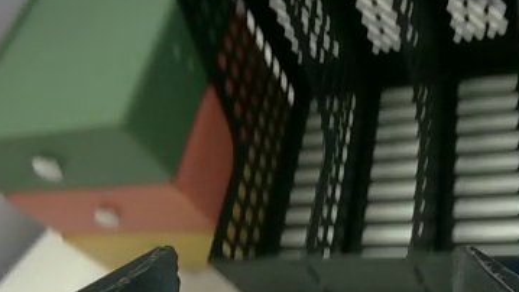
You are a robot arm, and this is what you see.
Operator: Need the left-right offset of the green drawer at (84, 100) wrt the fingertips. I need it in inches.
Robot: 6.8 inches left
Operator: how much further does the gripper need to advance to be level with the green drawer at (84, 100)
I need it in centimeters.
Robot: 22.2 centimeters
